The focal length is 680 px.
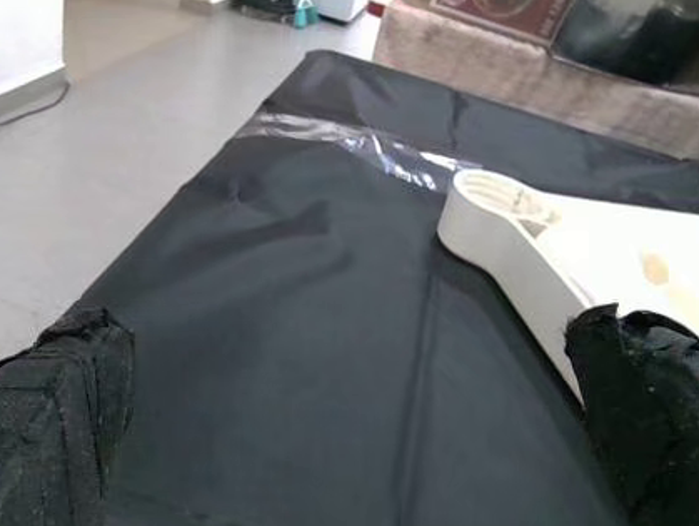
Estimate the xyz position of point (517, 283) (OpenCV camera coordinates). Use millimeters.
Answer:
(81, 10, 336)

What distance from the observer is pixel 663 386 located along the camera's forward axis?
3.24 inches

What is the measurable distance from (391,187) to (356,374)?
180 millimetres

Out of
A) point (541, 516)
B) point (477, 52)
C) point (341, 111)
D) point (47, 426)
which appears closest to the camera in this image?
point (47, 426)

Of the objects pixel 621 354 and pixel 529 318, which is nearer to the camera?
pixel 621 354

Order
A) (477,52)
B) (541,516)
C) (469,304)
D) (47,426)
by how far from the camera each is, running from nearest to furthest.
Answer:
1. (47,426)
2. (541,516)
3. (469,304)
4. (477,52)

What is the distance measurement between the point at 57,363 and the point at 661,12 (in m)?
0.998

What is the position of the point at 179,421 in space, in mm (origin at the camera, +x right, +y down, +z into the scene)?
(-58, 54, 229)

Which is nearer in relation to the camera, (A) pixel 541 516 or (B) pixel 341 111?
(A) pixel 541 516

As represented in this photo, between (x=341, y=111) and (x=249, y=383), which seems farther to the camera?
(x=341, y=111)

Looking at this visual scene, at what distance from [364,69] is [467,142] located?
154mm

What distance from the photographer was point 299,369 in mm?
268

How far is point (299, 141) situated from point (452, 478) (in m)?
0.273

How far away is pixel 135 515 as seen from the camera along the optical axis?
19.5 cm

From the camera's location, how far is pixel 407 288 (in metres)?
0.339

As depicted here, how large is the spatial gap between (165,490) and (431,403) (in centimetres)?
11.2

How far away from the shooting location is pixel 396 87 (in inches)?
24.17

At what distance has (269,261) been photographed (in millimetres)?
325

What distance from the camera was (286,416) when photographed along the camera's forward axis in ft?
0.804

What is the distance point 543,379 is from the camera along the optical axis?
0.306 meters

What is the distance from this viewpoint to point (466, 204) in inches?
14.61

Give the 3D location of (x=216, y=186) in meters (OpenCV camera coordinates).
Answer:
(-0.074, -0.042, 0.373)

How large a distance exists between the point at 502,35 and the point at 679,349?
0.956 metres
